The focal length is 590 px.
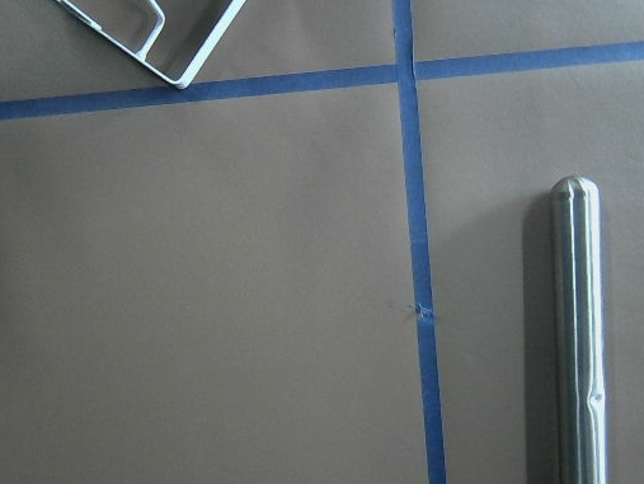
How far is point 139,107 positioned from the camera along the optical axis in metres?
0.33

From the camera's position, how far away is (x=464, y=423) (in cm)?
33.7

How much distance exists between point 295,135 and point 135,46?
100 mm

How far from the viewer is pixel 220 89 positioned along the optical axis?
1.071ft

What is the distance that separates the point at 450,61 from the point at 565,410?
20.1 cm

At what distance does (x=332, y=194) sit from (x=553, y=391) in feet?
0.55

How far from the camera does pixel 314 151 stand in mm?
329

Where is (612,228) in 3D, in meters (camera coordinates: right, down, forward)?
(0.162, -0.008, 0.333)

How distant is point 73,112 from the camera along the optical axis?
32.6 cm

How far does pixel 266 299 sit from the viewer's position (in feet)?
1.09

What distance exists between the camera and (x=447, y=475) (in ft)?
1.11

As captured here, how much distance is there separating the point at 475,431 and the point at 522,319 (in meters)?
0.07

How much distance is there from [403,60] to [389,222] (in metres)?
0.09

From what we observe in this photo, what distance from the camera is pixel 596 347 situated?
32.0 centimetres

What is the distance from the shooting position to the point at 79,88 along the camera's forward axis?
12.80 inches

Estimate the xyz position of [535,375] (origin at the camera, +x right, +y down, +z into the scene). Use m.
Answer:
(0.121, 0.076, 0.337)

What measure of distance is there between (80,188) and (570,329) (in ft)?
0.92

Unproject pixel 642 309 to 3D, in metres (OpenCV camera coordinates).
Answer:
(0.180, 0.038, 0.335)
